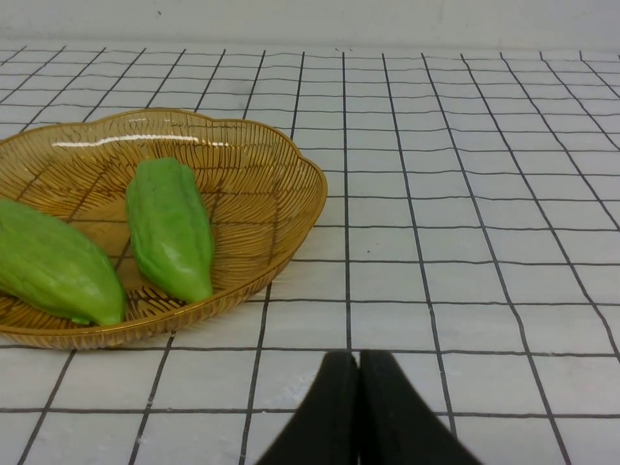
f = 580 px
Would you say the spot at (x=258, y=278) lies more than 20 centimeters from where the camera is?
yep
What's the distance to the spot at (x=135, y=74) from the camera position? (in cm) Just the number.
65.4
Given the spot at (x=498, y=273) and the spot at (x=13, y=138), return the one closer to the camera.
spot at (x=498, y=273)
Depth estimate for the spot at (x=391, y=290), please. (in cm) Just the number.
35.4
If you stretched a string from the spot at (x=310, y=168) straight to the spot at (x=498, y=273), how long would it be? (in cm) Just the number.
14.2
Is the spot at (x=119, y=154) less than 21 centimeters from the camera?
nope
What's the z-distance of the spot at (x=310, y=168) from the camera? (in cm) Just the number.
40.2
